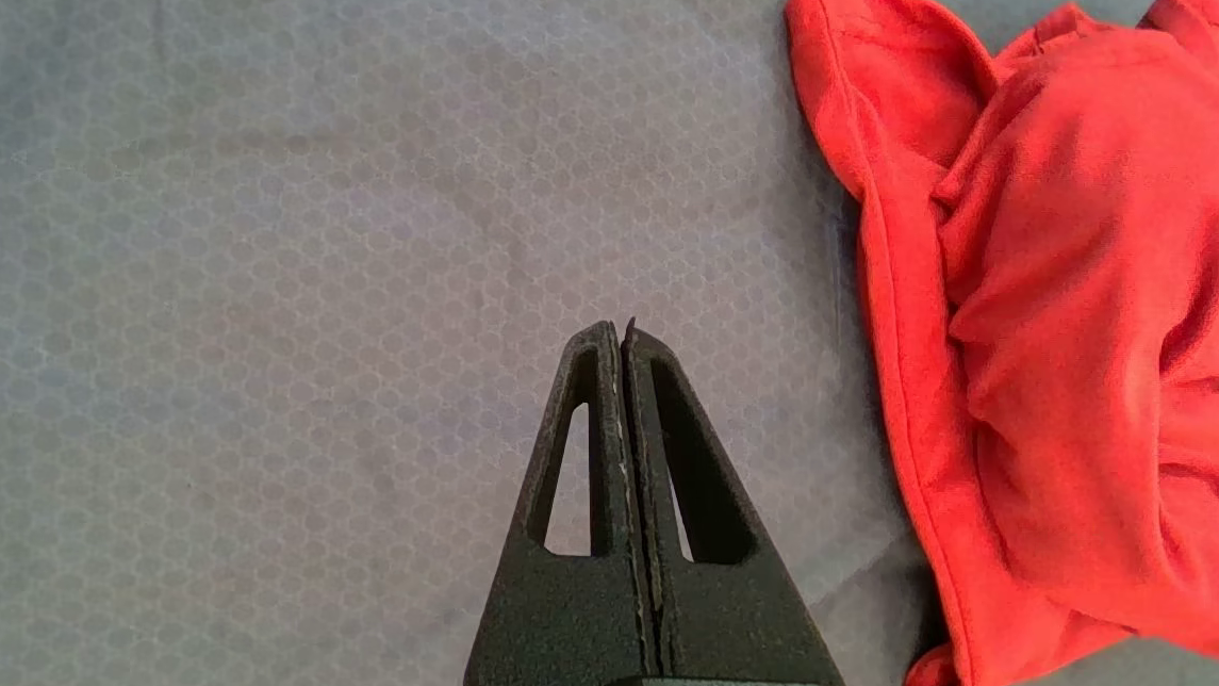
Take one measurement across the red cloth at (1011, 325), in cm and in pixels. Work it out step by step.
Actual size ~ 25.1 cm
Edge pixels: (1011, 43), (1011, 683)
Size in pixels = 683 - 43 = 640 px
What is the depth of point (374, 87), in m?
0.216
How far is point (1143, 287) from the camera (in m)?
0.212
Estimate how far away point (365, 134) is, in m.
0.216
